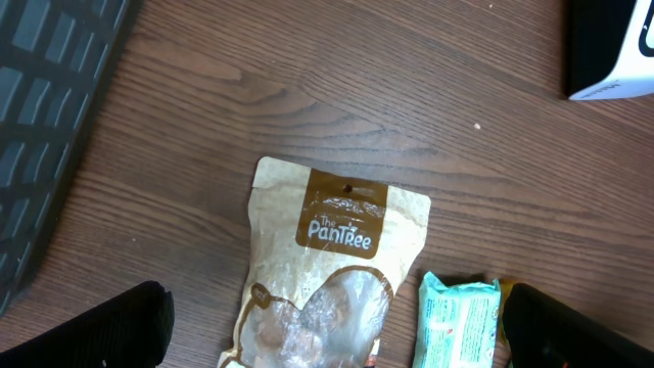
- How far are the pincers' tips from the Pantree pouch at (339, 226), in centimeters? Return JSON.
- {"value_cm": 17.5}
